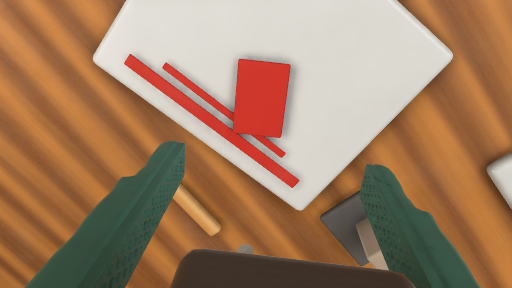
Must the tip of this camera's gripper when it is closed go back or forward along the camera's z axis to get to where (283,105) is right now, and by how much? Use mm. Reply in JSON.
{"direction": "forward", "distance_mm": 120}

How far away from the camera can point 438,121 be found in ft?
0.999

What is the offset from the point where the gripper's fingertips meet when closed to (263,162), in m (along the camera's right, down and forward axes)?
(-0.002, 0.004, 0.142)

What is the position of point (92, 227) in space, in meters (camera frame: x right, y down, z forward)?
(-0.045, 0.023, 0.102)

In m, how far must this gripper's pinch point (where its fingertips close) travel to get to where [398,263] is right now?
0.069

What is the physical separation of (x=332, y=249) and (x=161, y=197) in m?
0.263

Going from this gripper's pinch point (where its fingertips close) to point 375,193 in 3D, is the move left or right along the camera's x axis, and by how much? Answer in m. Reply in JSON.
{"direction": "right", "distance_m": 0.040}

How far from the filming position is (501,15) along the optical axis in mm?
273

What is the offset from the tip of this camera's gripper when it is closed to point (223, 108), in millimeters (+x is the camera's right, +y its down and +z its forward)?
(-34, -40, 127)

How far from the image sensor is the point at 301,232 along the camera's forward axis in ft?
1.152

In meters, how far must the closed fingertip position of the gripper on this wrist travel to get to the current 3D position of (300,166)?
0.148

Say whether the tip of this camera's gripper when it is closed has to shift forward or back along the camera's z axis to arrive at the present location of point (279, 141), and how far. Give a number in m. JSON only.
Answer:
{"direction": "forward", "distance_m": 0.138}

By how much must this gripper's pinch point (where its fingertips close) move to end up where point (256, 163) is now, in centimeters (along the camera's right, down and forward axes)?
(-0.8, 0.5, 14.6)

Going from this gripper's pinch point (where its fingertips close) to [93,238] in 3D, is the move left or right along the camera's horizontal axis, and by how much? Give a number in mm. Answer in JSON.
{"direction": "left", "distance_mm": 51}

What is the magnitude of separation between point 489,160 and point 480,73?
7.8 centimetres

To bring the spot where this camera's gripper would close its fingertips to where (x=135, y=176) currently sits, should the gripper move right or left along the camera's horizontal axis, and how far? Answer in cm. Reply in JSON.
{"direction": "left", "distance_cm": 5.1}

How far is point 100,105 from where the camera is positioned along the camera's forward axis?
1.031 feet

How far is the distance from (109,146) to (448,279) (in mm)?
296

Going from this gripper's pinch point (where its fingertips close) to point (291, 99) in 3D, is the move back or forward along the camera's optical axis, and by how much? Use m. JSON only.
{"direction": "forward", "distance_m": 0.124}

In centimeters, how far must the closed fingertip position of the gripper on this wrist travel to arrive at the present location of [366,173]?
4.1
